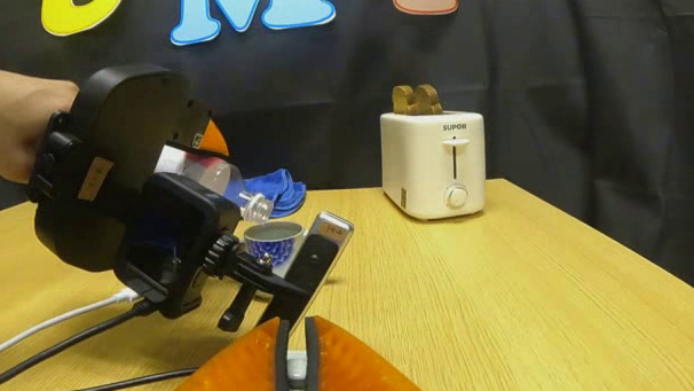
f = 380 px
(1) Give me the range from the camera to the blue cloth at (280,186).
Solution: 0.67 m
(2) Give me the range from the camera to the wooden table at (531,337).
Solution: 0.24 m
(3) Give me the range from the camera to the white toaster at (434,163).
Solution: 0.50 m
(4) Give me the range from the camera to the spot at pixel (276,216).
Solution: 0.60 m
